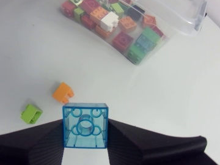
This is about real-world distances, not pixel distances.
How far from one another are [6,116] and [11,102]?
33mm

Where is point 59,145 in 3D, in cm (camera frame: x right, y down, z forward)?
(-3.1, 4.0, 7.8)

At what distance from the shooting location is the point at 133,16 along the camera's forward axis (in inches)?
6.57

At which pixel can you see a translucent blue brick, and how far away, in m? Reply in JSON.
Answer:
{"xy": [85, 124], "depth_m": 0.094}

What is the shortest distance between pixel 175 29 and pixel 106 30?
15.4cm

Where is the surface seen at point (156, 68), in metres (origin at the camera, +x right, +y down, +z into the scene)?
(0.101, -0.031, 0.292)

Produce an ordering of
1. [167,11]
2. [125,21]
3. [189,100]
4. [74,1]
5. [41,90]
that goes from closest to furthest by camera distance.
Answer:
[167,11]
[125,21]
[74,1]
[41,90]
[189,100]

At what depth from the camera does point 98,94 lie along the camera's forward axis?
260 mm

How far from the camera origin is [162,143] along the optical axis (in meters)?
0.05

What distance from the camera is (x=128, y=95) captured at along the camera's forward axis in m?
0.27

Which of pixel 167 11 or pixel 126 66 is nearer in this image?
pixel 167 11

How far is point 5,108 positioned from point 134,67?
0.934 ft

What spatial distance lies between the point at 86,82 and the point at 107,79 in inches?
1.61

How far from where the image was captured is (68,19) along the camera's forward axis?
0.997ft

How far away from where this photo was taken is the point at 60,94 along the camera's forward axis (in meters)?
0.22

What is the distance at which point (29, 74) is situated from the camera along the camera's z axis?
254mm

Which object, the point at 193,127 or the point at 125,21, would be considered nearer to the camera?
the point at 125,21

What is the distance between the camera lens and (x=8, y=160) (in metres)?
0.03
